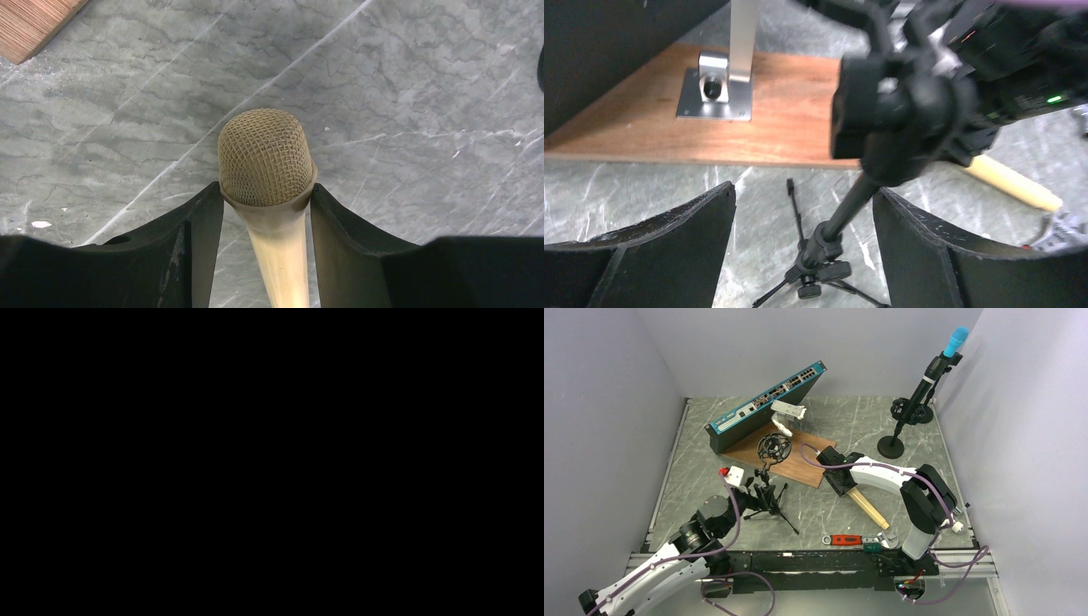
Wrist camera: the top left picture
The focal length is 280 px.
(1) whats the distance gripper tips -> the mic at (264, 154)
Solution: The mic at (264, 154) sits 35 millimetres from the gripper's fingertips.
